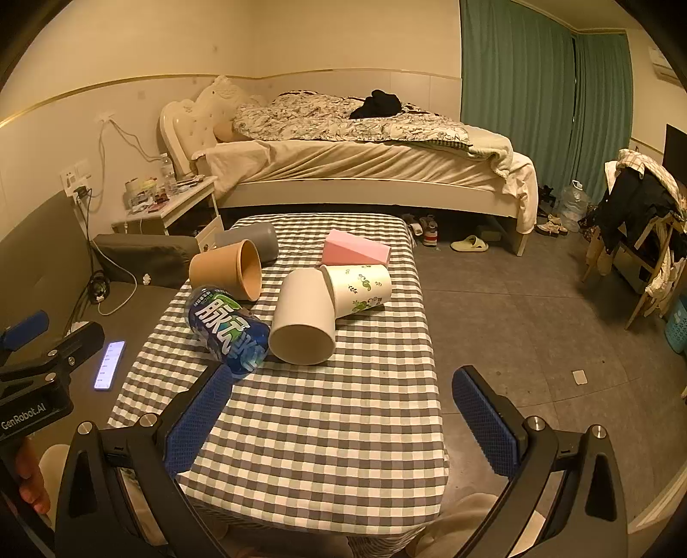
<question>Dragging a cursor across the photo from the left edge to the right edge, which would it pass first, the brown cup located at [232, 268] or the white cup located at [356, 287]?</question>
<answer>the brown cup</answer>
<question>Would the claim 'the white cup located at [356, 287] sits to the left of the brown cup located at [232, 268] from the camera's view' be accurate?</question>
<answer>no</answer>
